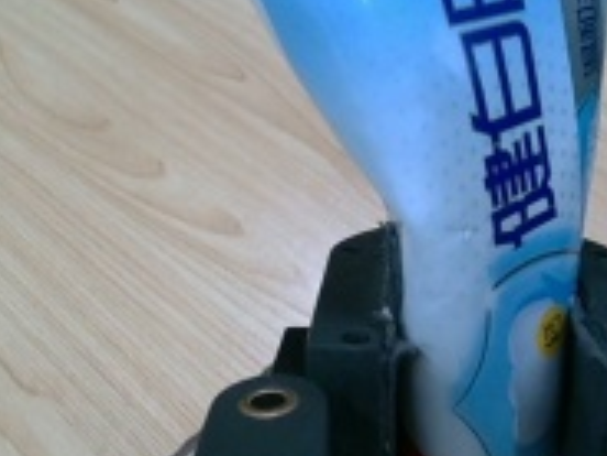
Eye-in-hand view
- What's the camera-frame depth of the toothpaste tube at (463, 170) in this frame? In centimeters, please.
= 7.9
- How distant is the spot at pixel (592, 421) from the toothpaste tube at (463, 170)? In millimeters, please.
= 33
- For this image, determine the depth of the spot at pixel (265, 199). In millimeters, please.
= 302
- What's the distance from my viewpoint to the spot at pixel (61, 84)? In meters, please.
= 0.362
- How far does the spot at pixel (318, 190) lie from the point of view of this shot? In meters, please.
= 0.302
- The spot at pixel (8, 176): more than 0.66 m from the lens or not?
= No.
